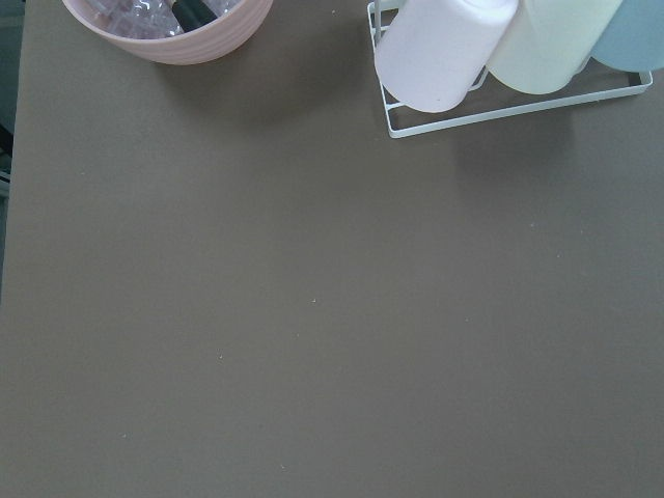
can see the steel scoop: No
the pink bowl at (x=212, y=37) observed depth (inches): 15.5
